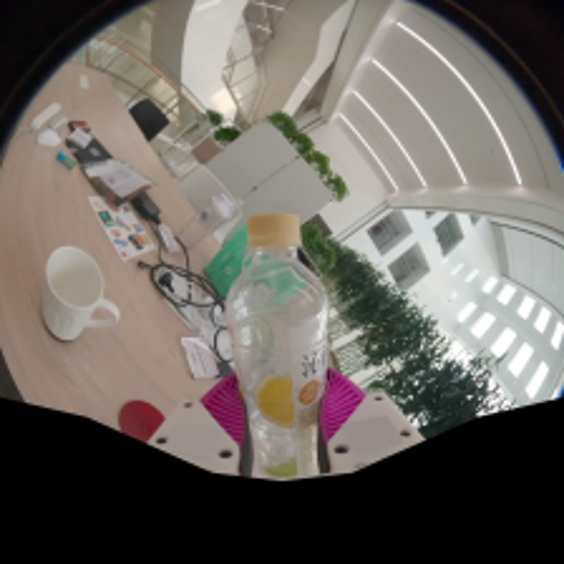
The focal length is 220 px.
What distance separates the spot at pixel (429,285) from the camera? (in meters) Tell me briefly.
Around 5.43 m.
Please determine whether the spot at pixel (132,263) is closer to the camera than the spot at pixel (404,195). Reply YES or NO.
YES
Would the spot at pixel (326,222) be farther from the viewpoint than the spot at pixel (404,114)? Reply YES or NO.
YES
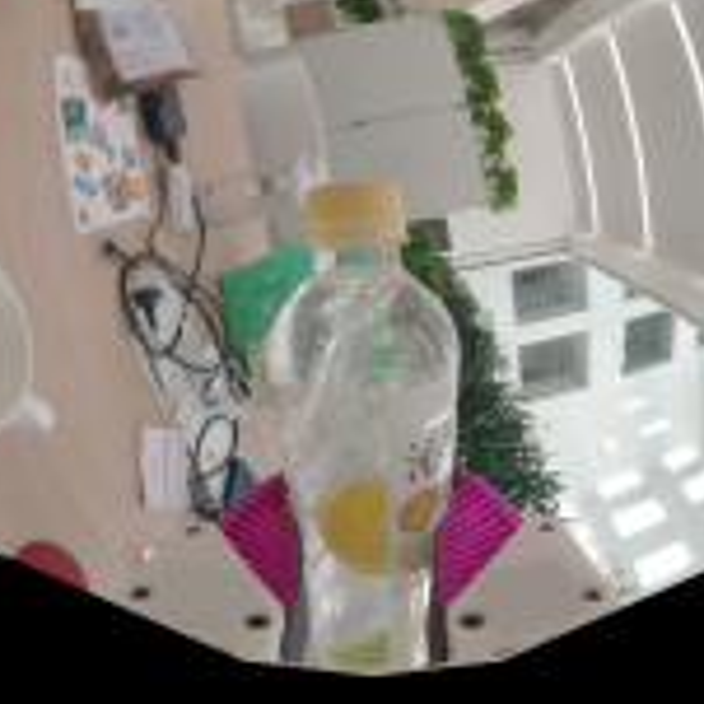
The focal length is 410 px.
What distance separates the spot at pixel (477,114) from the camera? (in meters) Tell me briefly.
Around 2.55 m.
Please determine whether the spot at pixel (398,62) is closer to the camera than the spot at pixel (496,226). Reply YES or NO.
YES
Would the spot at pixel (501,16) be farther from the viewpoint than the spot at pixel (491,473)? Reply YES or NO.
YES
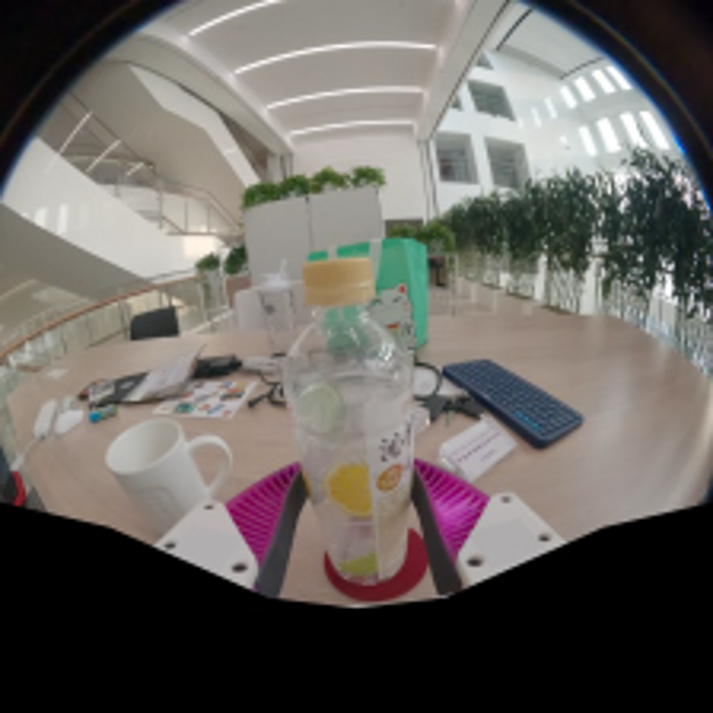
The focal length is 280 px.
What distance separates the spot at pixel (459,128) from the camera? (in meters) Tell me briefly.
Around 4.58 m.
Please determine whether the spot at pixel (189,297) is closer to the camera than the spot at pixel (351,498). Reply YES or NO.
NO
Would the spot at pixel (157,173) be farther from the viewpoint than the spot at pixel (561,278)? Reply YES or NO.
YES
